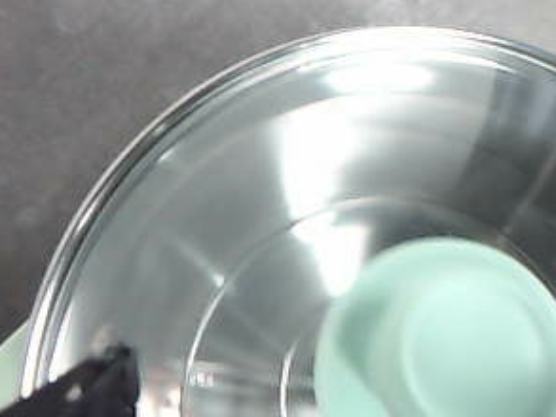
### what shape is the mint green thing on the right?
it's round.

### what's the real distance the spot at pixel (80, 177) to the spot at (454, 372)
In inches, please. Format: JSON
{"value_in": 9.1}

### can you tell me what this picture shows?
it's a close-up of a shiny round metal object with a smooth mint green piece in the middle, on a grey surface, with part of something black at the lower left.

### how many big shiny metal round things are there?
just one

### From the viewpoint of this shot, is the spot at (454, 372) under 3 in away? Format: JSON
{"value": false}

